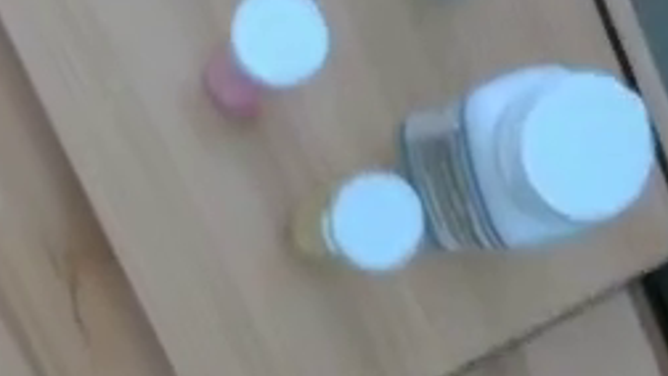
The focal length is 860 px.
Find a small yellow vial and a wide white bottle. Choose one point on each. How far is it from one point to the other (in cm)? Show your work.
Small yellow vial: at (372, 226), depth ≈ 23.4 cm
Wide white bottle: at (528, 165), depth ≈ 22.2 cm
Difference across the image ≈ 4.2 cm
Depth difference = 23.4 - 22.2 = 1.2 cm
Total distance = sqrt(difference across the image^2 + depth difference^2) = sqrt(4.2^2 + 1.2^2) = 4.4 cm
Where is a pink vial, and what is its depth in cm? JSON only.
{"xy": [269, 46], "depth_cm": 22.6}
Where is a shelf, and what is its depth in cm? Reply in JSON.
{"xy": [102, 160], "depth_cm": 27.8}
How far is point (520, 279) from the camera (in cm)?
31.2
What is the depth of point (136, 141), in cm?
28.0
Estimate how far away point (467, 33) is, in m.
0.303
